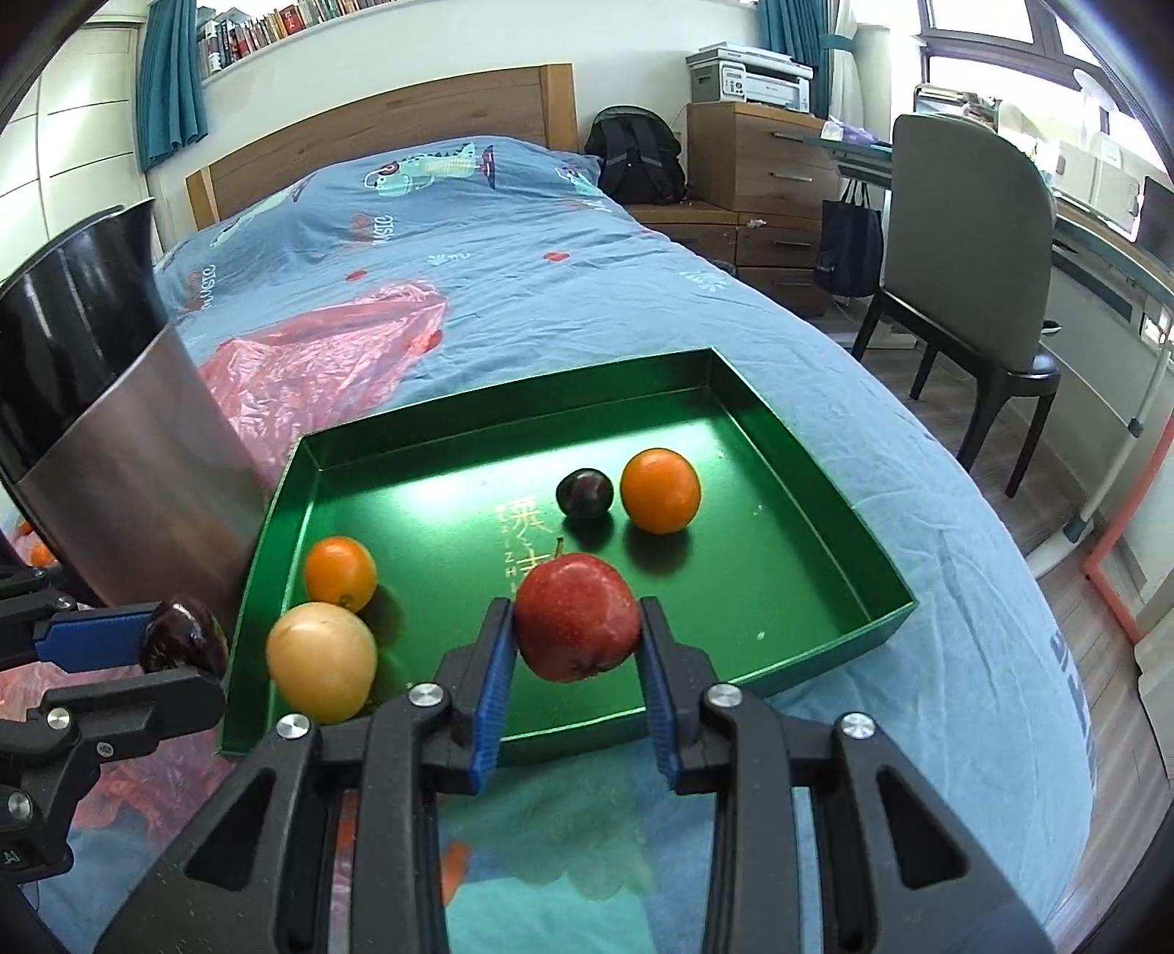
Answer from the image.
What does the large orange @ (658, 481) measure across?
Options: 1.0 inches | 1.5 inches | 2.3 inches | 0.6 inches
1.5 inches
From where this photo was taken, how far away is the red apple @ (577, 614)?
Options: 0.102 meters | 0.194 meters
0.102 meters
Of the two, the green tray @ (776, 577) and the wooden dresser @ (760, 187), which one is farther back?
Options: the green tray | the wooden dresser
the wooden dresser
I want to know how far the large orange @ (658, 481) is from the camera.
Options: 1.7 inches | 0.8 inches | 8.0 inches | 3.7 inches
8.0 inches
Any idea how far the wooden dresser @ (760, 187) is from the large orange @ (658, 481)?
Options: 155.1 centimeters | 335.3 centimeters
155.1 centimeters
